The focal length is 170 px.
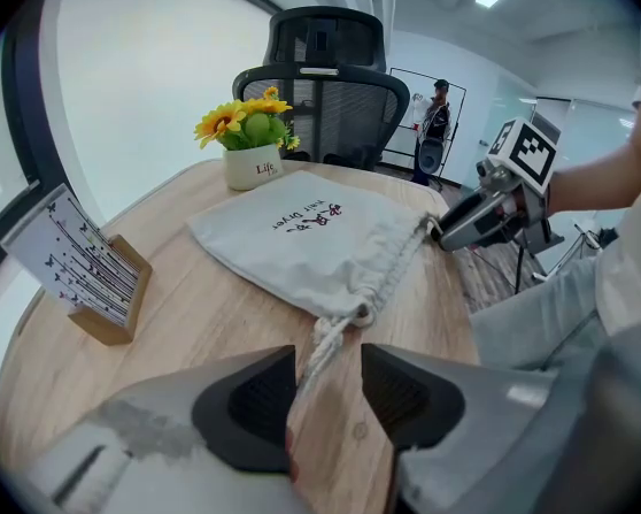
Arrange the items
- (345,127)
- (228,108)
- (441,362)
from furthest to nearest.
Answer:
1. (345,127)
2. (228,108)
3. (441,362)

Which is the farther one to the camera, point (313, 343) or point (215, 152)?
point (215, 152)

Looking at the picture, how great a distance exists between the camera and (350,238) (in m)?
0.20

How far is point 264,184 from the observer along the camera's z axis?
0.32m

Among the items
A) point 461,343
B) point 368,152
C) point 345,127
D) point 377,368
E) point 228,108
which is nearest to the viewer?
point 377,368

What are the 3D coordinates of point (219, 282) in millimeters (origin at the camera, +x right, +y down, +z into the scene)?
(-106, 27, 169)

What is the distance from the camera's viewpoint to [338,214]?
0.806ft

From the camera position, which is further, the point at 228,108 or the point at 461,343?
the point at 228,108

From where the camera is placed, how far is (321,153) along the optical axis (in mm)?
570

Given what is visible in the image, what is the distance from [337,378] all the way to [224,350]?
0.09m

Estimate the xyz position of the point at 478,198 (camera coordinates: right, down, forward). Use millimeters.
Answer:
(220, -83, 183)

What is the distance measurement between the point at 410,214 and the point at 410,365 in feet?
0.76

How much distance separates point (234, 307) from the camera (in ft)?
0.49

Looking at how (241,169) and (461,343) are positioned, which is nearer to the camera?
(461,343)

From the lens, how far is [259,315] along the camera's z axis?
146 millimetres

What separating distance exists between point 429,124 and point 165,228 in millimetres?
2413

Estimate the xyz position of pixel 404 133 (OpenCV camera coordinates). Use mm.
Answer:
(1384, -2048, 2339)

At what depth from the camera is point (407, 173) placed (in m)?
2.79

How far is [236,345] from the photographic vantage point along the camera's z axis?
0.13m

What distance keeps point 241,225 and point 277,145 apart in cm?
22.3

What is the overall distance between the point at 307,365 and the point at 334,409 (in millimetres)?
39

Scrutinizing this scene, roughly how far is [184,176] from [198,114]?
568 millimetres

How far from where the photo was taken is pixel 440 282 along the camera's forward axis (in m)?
0.18
